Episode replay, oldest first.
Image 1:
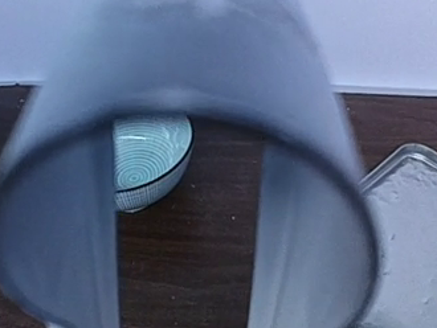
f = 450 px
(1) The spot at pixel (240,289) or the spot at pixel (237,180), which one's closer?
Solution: the spot at pixel (240,289)
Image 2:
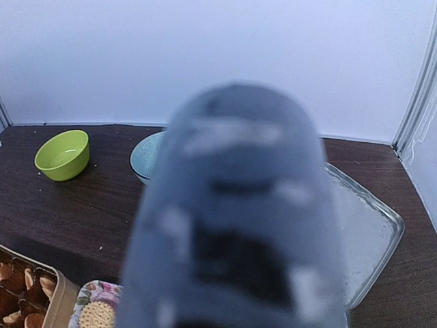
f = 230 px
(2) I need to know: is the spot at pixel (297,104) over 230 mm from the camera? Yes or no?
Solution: yes
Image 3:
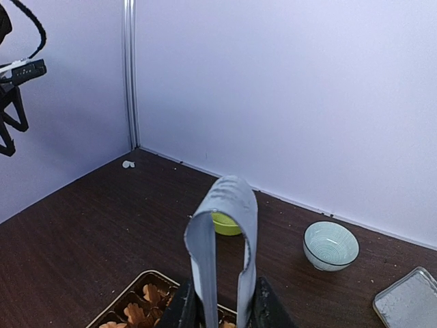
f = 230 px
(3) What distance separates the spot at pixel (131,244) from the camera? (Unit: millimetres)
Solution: 414 mm
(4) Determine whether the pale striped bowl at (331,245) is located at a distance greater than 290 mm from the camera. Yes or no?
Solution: yes
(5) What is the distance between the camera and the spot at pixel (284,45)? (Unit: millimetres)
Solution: 456 mm
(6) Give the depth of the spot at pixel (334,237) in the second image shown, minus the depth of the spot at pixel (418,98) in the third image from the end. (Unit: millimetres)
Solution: -176 mm
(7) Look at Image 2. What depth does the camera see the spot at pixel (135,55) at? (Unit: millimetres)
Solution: 410 mm
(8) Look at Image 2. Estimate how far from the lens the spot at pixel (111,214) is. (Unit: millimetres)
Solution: 307 mm
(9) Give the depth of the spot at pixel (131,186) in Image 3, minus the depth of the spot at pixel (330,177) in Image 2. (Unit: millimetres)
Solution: 228 mm
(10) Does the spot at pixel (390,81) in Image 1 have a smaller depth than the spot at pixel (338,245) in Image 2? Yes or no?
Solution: no
